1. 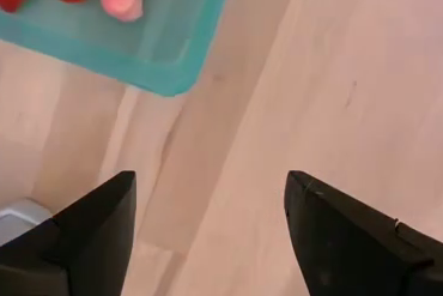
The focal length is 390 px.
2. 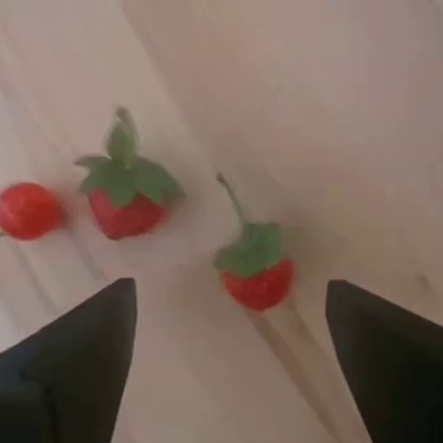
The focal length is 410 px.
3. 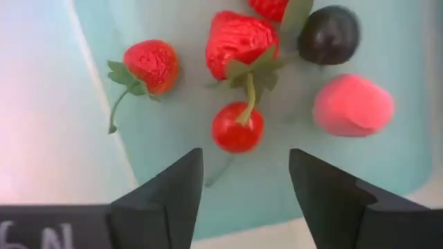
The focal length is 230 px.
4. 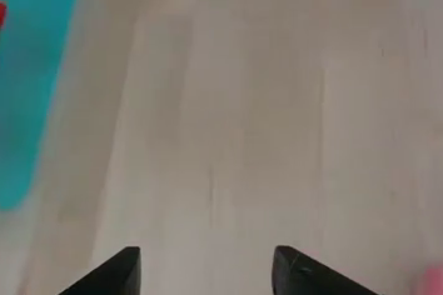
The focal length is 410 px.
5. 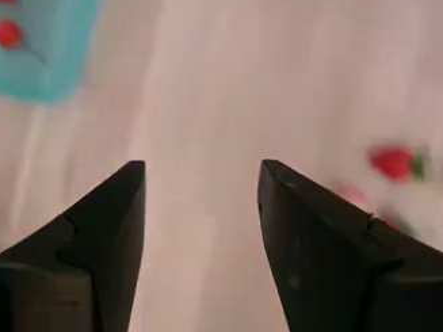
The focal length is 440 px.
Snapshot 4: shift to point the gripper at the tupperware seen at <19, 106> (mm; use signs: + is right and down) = -117, -20
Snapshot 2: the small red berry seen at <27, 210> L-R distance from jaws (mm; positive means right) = -80
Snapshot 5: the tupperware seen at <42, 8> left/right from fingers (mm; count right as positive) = -124
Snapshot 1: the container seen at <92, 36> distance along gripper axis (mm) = 189
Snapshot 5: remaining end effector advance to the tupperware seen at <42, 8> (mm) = 311
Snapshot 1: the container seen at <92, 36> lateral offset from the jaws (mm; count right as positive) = -73
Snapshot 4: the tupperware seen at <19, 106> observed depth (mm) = 280
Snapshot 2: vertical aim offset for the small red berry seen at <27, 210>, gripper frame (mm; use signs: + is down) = -5
